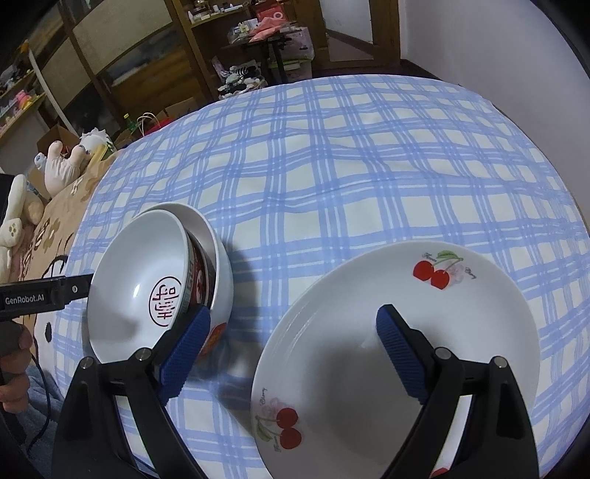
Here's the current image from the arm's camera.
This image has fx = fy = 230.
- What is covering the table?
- The table is covered with a blue and white checked cloth.
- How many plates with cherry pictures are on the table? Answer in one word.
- One
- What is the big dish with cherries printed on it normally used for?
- It is normally used for serving or holding food.
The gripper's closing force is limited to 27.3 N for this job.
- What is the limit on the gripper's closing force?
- The gripper's closing force is limited to 27.3 N.
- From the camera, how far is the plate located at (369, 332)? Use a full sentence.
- Along the camera's viewing axis, the plate located at (369, 332) is 4.9 inches out.
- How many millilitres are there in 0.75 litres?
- There are 750 millilitres in 0.75 litres.
